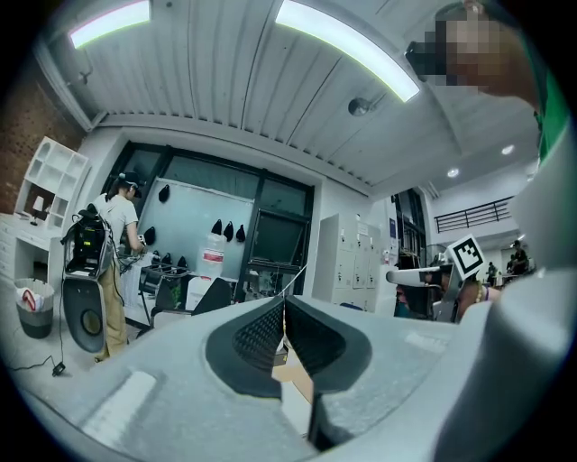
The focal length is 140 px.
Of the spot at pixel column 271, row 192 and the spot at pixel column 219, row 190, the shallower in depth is the spot at pixel column 219, row 190.
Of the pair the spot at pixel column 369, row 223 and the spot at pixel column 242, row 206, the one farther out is the spot at pixel column 369, row 223.
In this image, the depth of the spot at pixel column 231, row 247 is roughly 1.8 meters.
